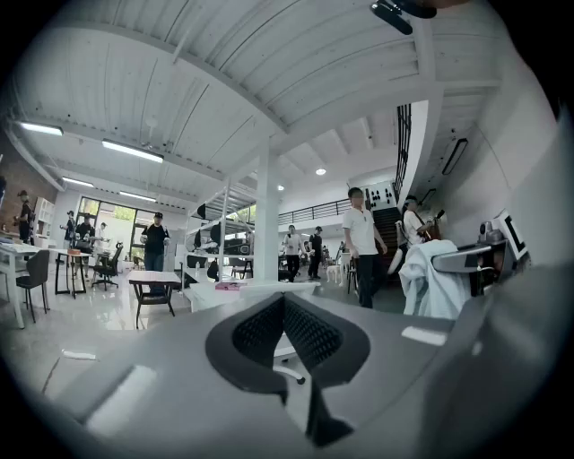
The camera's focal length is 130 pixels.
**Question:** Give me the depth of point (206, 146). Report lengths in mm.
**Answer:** 2064 millimeters

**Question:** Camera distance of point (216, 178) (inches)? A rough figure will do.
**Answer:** 111 inches

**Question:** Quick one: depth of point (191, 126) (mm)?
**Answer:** 1584 millimeters

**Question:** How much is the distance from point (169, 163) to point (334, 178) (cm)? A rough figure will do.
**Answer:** 767 centimeters

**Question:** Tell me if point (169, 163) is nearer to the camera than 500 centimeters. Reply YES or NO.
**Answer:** YES

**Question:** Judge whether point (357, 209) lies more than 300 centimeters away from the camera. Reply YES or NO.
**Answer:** NO

